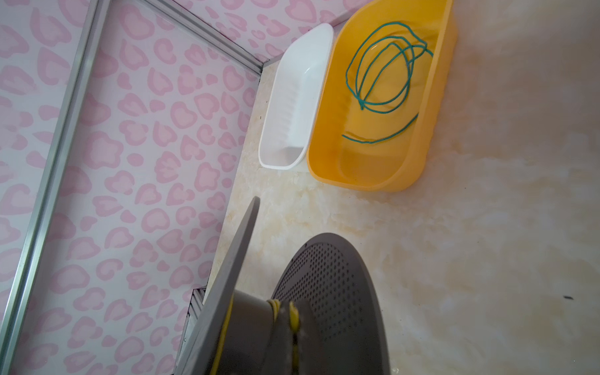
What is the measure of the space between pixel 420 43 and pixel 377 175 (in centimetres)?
17.5

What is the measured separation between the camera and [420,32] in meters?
0.307

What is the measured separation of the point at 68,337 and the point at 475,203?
0.910m

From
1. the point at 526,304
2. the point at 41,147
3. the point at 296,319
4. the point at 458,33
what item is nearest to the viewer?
the point at 296,319

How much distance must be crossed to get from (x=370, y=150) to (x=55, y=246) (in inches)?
29.11

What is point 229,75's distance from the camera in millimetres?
704

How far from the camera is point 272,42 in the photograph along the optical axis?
612mm

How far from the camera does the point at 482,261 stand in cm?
22.5

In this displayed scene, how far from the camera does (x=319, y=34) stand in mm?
398

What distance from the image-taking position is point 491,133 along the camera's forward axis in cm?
24.0

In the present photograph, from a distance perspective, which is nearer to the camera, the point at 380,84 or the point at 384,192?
the point at 384,192

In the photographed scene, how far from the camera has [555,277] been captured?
19.0cm

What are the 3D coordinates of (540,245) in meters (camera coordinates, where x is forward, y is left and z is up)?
(0.200, -0.208, -0.047)

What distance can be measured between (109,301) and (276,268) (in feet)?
1.703

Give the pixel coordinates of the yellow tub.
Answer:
[373, 182]

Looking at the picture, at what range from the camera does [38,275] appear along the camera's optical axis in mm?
503

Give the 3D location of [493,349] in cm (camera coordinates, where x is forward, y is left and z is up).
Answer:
(20.8, -17.5, -13.7)

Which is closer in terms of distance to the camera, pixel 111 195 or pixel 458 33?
pixel 458 33
